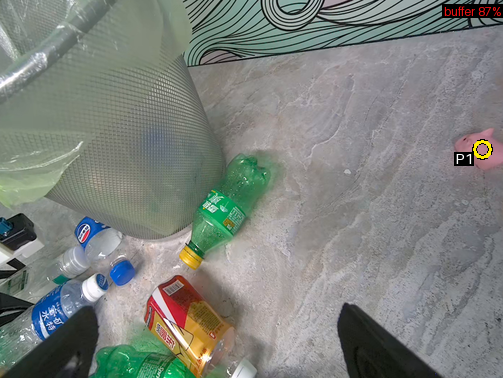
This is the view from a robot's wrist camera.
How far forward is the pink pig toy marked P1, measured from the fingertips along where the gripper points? approx. 7.7 inches
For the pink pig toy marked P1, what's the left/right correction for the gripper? right 11.9 inches
